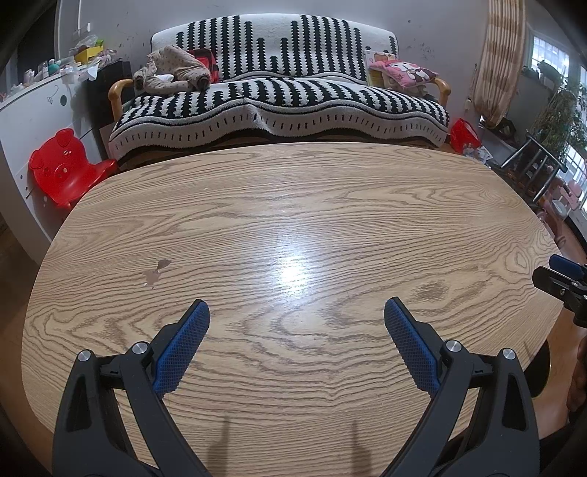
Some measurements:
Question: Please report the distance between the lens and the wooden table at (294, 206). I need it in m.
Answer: About 0.310 metres.

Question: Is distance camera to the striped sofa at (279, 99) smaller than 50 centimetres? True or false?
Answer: false

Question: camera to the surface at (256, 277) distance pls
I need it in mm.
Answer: It's about 230 millimetres away.

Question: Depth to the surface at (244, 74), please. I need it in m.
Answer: Roughly 0.992 metres from the viewpoint.

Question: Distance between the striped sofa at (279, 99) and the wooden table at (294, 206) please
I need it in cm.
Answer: That's roughly 65.0 centimetres.

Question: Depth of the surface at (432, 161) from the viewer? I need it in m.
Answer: 0.455 metres, roughly.

